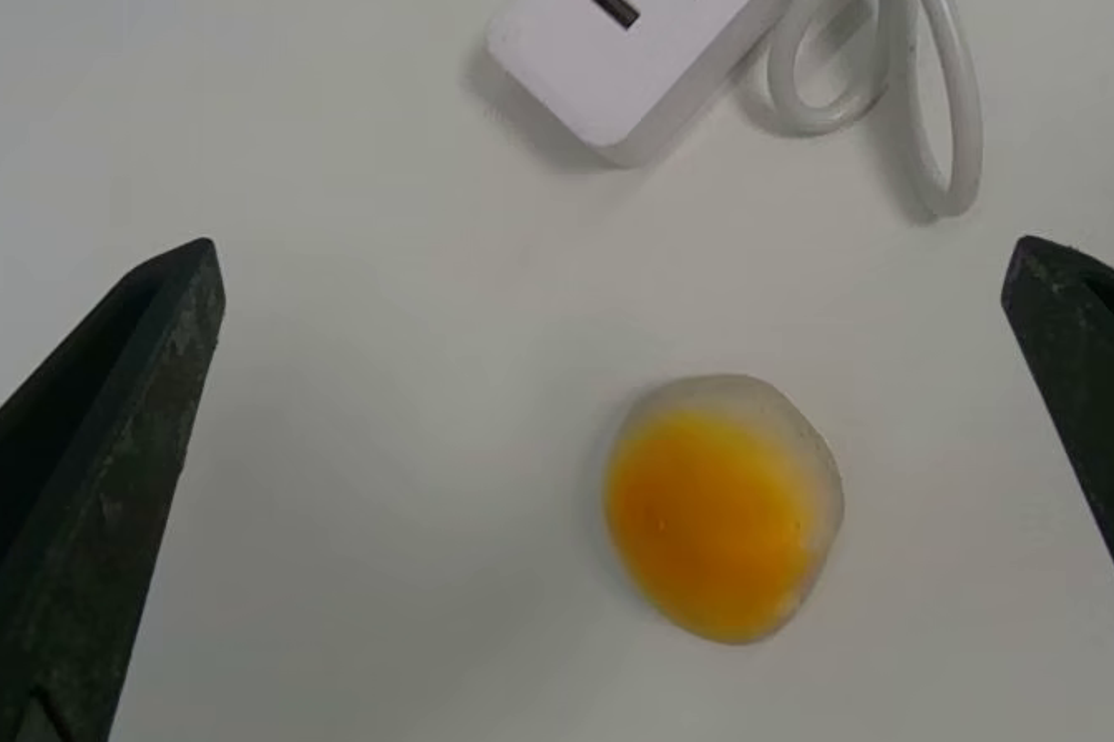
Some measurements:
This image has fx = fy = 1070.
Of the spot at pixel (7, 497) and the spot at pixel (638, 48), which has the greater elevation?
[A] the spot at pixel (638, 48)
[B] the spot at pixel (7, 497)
[B] the spot at pixel (7, 497)
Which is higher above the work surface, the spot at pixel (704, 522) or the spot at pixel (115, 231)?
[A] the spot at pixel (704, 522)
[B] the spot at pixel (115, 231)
[A] the spot at pixel (704, 522)
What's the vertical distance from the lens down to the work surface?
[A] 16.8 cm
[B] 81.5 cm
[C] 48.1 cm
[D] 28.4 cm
[D] 28.4 cm
